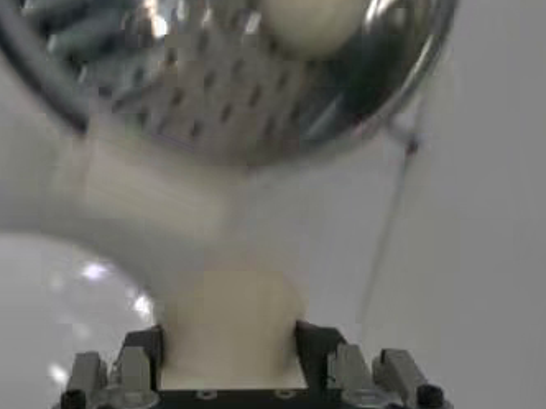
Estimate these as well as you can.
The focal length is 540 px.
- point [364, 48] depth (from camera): 37 cm
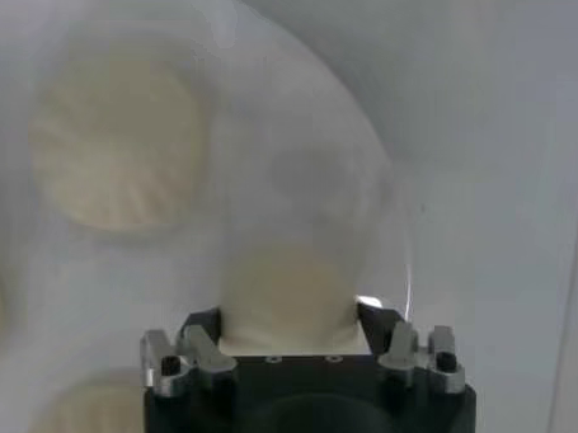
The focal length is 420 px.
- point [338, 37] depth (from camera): 24 cm
